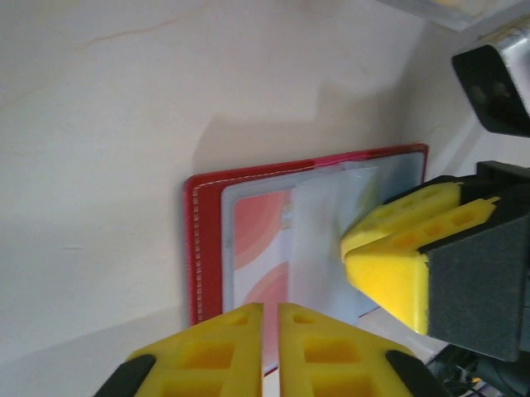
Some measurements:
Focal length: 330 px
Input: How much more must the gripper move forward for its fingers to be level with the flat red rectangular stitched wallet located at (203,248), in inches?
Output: 1.0
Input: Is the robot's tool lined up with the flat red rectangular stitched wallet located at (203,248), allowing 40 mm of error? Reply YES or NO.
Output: YES
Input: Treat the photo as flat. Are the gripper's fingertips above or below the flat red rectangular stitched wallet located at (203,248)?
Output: below
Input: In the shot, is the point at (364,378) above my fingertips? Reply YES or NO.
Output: NO
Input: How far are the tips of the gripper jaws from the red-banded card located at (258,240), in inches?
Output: 1.6
